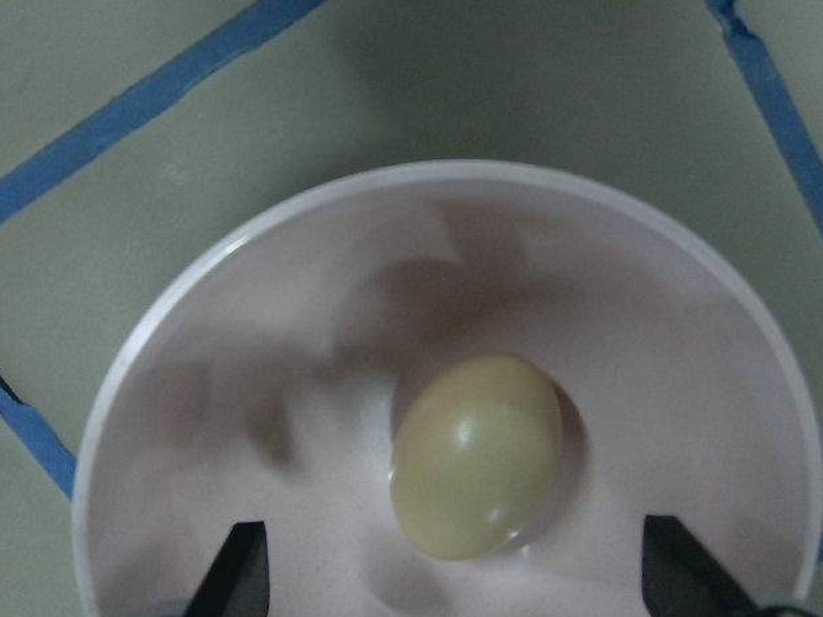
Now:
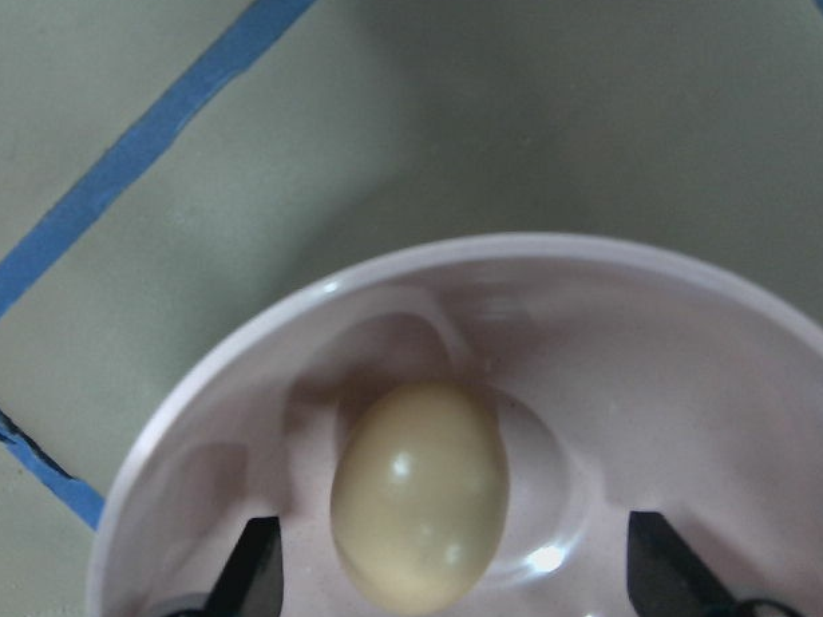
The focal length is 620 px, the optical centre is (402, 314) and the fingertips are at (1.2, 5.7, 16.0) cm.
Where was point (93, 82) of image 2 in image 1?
[112, 35]
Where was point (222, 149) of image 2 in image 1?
[223, 114]
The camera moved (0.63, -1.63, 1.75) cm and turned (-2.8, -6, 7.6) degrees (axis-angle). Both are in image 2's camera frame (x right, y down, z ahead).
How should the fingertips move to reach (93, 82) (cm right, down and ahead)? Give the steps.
In image 1: (112, 35)
Lens distortion: small
With the camera's turn undone = (112, 35) rotated by (2.8, 6, -7.6) degrees = (148, 47)
Shift in x = 148 - 93 = 55 px
Pixels from centre = 148 - 402 = -254 px
Depth = (focal length * move right - pixels from centre * move ahead) / shift = (620 * 0.63 - (-254) * 1.75) / 55 = (390.6 - (-444.5)) / 55 = 835.1 / 55 = 15.2 cm
Right of the camera = (x - centre x) * depth / focal length = (93 - 402) * 15.2 / 620 = -7.6 cm
Down from the camera = (y - centre y) * depth / focal length = (82 - 314) * 15.2 / 620 = -5.7 cm
Offset = (right, down, depth) - fingertips = (-7.6, -5.7, 15.2) - (1.2, 5.7, 16.0) = (-8.8, -11.4, -0.8) cm
If I closed now, would that point be between the fingertips? no
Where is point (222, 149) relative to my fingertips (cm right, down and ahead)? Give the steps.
In image 1: (223, 114)
Lens distortion: small
With the camera's turn undone = (223, 114) rotated by (2.8, 6, -7.6) degrees = (263, 107)
Shift in y = 107 - 149 = -42 px
Pixels from centre = 107 - 314 = -207 px
Depth = (focal length * move down - pixels from centre * move ahead) / shift = (620 * (-1.63) - (-207) * 1.75) / (-42) = (-1010.6 - (-362.25)) / (-42) = -648.35 / (-42) = 15.4 cm
Right of the camera = (x - centre x) * depth / focal length = (222 - 402) * 15.4 / 620 = -4.5 cm
Down from the camera = (y - centre y) * depth / focal length = (149 - 314) * 15.4 / 620 = -4.1 cm
Offset = (right, down, depth) - fingertips = (-4.5, -4.1, 15.4) - (1.2, 5.7, 16.0) = (-5.7, -9.8, -0.6) cm
If I closed now, would that point be between the fingertips? no
